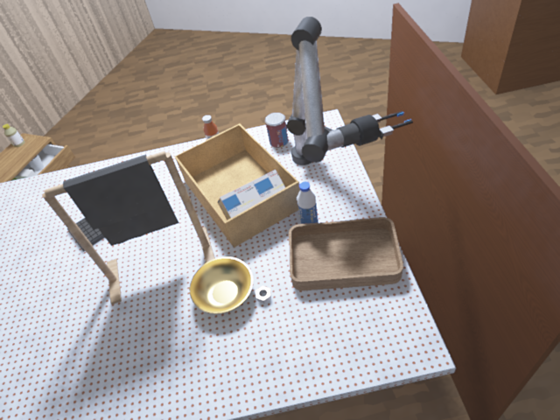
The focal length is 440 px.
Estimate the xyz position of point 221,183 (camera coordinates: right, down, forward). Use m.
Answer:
(-0.205, -0.094, 1.536)

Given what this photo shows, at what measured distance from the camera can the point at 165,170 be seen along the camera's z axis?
64.12 inches

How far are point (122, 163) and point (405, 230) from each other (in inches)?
50.25

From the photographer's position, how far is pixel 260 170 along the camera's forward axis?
5.099ft

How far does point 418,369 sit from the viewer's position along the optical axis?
1029 mm

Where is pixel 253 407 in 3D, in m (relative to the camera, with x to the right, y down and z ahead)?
(-0.062, 0.462, 1.023)

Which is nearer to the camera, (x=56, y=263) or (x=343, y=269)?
(x=343, y=269)

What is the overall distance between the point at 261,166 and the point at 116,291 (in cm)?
63.7

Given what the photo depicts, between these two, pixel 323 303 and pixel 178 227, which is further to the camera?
pixel 178 227

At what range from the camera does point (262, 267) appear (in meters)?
1.281

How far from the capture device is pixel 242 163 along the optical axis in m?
1.592

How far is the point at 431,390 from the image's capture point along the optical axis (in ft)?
5.585

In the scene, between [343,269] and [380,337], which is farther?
[343,269]

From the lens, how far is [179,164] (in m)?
1.458

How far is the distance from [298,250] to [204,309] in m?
0.323

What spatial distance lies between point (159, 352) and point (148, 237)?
0.408 m

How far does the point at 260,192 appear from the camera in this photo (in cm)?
134.4
